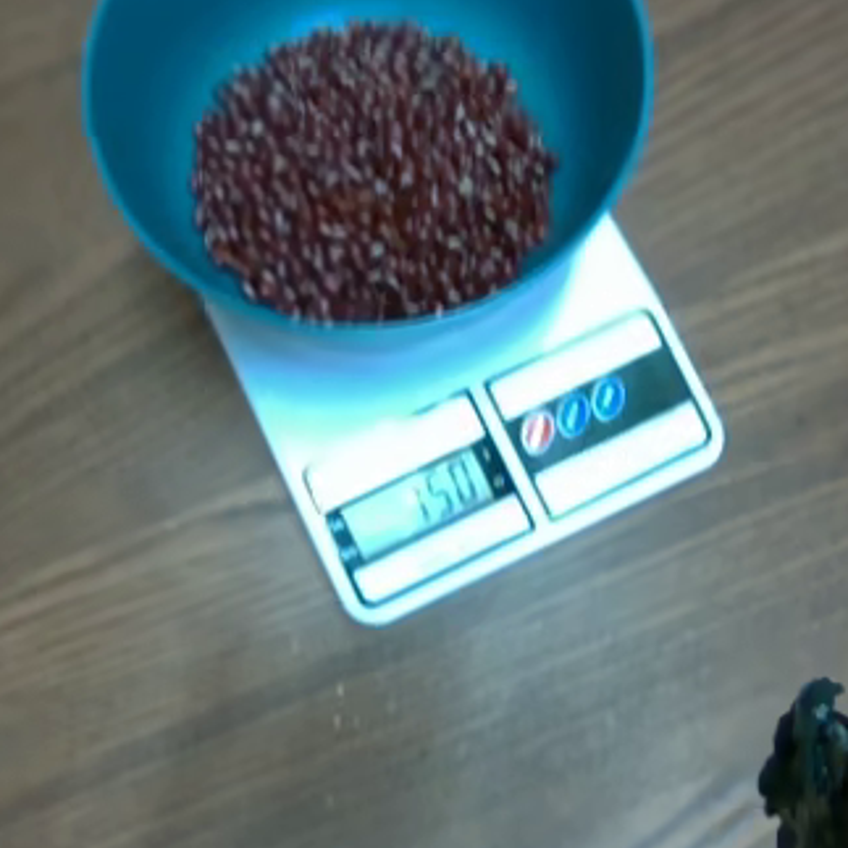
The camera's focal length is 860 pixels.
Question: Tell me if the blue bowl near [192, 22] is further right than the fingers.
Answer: no

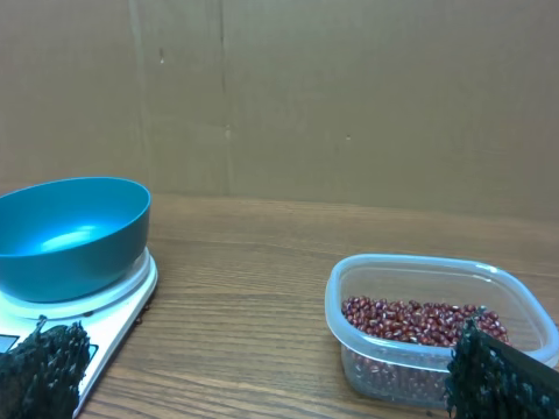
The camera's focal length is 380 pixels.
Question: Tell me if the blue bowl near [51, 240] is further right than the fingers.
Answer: no

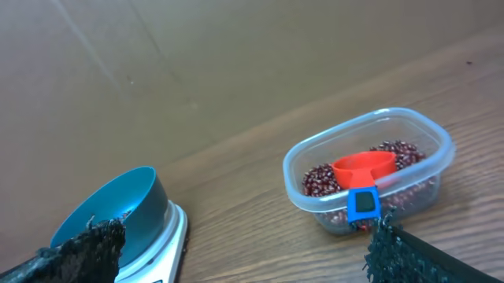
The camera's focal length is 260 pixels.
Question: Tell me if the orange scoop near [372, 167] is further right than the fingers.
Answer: yes

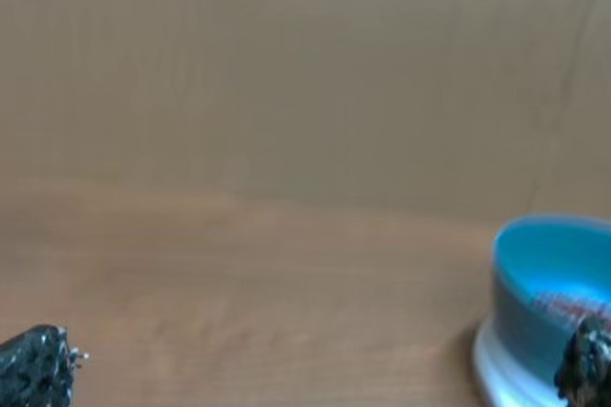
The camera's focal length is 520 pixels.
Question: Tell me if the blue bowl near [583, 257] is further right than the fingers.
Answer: yes

